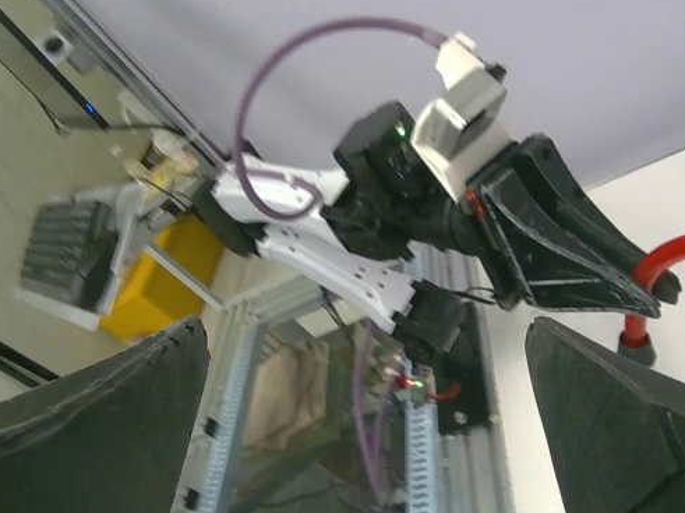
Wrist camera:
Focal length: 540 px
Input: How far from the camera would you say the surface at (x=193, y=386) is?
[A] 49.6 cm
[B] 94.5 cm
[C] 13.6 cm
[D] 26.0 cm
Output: [C]
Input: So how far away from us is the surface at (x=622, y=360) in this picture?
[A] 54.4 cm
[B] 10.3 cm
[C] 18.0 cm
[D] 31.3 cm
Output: [B]
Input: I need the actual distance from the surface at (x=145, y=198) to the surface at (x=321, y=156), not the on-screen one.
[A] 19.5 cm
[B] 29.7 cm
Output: [B]
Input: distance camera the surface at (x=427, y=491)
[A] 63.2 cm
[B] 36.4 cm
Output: [A]
